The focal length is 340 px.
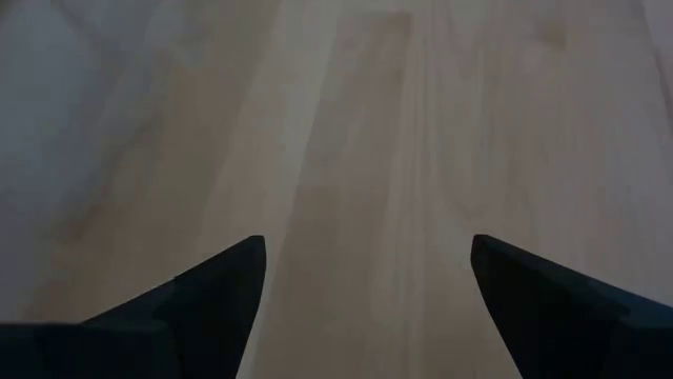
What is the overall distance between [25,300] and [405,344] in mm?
185

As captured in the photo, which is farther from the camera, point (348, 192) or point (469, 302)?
point (348, 192)

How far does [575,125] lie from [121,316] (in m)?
0.209

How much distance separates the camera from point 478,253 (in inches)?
4.08

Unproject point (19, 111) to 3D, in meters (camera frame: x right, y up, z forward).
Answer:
(-0.211, 0.054, 0.223)

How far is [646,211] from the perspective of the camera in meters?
0.156

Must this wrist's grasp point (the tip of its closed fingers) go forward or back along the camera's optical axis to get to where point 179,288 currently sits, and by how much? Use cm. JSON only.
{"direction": "back", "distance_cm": 3.9}

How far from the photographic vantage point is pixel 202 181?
18.6cm

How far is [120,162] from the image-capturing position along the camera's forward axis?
19.7 centimetres

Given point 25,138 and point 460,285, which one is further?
point 25,138

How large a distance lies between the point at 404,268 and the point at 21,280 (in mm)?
193

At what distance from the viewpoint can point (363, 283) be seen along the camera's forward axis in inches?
6.11

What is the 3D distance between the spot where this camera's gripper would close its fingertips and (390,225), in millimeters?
58

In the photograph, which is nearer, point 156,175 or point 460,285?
point 460,285

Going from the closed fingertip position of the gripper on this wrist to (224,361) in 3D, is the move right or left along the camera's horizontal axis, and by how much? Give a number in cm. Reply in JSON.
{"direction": "left", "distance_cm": 3.7}

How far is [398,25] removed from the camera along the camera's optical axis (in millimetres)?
220

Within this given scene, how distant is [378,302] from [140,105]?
0.614ft

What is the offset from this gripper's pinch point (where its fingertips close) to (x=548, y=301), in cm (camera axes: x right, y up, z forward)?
(3.5, -0.5, -3.6)

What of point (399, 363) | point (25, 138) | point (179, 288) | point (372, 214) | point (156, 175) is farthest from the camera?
point (25, 138)

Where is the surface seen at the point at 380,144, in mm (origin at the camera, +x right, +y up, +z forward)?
(22, 26, 185)

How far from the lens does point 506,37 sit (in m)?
0.207

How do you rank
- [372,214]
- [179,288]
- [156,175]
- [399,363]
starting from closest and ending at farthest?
[179,288] < [399,363] < [372,214] < [156,175]

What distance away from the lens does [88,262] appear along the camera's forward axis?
0.566ft

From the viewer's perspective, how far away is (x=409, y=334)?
0.144 metres

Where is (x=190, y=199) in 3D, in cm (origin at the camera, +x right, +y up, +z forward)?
(-7.9, -0.4, 18.2)

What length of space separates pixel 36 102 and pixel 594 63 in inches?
13.75

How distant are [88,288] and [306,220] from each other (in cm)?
11.3
